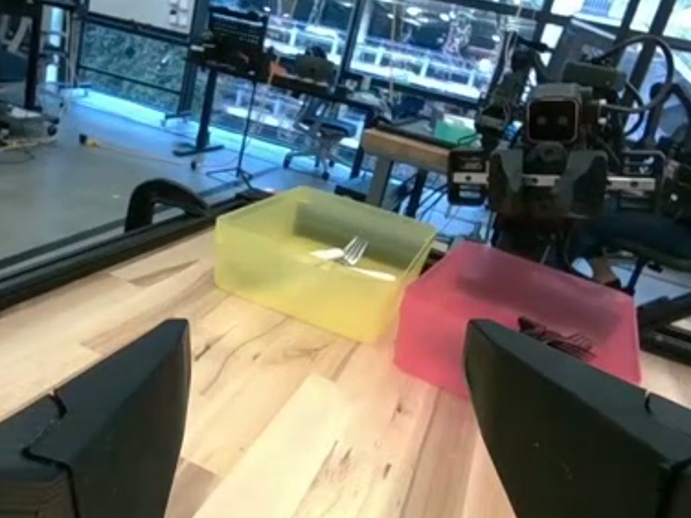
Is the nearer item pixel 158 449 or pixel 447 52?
pixel 158 449

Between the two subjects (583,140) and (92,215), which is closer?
(583,140)

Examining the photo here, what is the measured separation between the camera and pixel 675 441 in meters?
0.07

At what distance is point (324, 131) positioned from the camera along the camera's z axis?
4362mm

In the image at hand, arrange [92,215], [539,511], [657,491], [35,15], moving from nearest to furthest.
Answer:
[657,491], [539,511], [92,215], [35,15]

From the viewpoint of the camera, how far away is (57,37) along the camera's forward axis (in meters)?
4.55

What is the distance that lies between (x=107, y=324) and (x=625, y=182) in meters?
0.46

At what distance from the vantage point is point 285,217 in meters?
0.75

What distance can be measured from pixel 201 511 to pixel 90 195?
3181mm

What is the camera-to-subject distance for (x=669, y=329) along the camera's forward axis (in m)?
0.76

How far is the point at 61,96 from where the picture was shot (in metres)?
4.72

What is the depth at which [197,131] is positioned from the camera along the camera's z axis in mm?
4540

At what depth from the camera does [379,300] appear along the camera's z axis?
0.53m

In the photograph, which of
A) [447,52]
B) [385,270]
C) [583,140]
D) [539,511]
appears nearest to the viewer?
[539,511]

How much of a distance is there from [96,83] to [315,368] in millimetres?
4959

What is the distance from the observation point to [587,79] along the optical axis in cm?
61.2

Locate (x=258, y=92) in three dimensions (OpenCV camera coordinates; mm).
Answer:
(-653, -1229, 4326)

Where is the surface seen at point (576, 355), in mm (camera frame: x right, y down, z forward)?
(229, 97, 634)

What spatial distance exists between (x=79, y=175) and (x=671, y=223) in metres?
3.01

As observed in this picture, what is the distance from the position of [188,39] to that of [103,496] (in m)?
4.91

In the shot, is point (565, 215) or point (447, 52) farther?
point (447, 52)

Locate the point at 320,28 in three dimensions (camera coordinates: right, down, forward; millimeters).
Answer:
(-193, -1704, 4356)

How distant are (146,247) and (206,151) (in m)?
3.95
